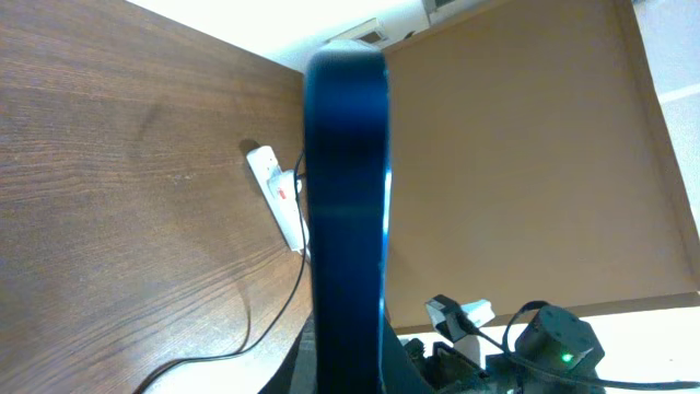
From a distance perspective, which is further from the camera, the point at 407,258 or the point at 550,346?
the point at 407,258

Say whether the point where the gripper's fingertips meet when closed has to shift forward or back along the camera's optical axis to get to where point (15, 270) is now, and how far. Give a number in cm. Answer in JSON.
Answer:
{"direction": "forward", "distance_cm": 19.4}

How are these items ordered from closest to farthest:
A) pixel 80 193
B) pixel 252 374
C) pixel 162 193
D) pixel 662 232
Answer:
pixel 80 193
pixel 162 193
pixel 252 374
pixel 662 232

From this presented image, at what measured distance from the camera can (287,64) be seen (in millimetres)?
889

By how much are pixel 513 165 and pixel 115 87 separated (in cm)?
87.7

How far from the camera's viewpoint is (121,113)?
421mm

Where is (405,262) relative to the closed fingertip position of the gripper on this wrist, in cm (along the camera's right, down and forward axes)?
(16.2, 15.7, 95.6)

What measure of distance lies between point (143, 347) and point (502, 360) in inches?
15.48

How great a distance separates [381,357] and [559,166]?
0.988 metres

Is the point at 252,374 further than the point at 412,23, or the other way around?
the point at 412,23

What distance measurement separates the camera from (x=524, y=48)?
907mm

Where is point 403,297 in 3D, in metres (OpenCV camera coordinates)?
(0.156, 0.297, 1.062)

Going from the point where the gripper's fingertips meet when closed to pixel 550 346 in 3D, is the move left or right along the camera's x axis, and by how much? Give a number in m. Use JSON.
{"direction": "right", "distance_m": 0.206}

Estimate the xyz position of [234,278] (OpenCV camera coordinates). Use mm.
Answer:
(-172, 120, 525)

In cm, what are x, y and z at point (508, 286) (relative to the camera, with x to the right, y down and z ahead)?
(42.5, 23.9, 95.5)

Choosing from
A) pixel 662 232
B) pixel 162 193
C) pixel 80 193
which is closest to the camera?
pixel 80 193

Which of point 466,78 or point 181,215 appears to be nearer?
point 181,215

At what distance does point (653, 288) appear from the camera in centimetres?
84.7

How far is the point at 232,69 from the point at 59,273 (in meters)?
0.474

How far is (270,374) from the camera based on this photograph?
1.772 ft

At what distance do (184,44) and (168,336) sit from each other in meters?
0.436

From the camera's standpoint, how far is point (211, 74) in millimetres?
606

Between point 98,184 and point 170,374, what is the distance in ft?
0.722

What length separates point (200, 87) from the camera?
0.569 meters

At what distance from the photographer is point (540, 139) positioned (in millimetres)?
908

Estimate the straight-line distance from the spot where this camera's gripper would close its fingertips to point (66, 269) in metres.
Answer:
0.347

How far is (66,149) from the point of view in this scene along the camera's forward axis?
35.1cm
